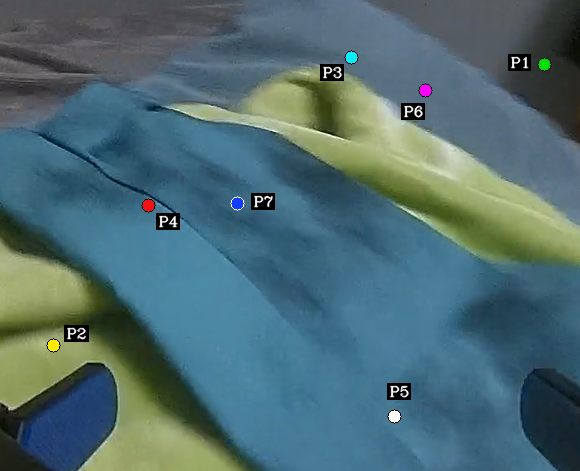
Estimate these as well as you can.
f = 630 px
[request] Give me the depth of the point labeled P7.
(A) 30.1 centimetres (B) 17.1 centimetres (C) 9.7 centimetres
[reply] A
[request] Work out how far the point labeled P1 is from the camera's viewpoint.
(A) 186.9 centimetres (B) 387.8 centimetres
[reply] A
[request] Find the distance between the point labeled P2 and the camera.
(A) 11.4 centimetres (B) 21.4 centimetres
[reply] B
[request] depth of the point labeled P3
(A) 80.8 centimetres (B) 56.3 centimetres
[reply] B
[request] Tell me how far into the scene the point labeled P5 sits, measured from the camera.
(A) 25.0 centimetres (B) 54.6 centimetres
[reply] A
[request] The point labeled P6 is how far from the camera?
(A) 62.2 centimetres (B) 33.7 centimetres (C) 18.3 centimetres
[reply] A
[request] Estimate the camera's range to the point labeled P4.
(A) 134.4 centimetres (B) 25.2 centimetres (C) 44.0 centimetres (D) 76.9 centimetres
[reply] B
